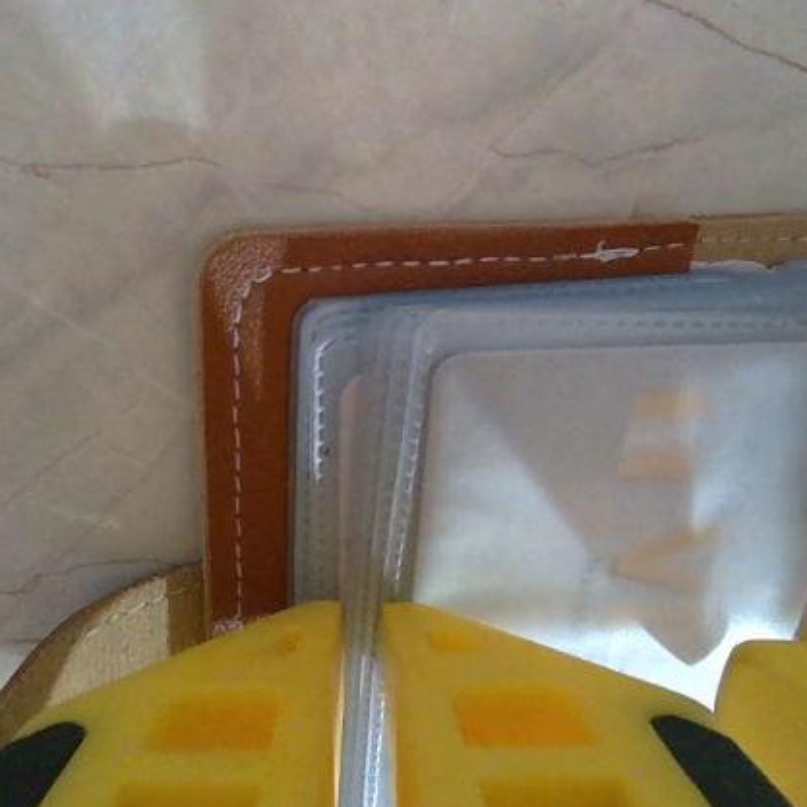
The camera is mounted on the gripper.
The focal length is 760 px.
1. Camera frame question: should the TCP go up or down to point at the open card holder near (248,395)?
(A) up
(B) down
(A)
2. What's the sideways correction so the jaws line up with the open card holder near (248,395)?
left 1.2 centimetres
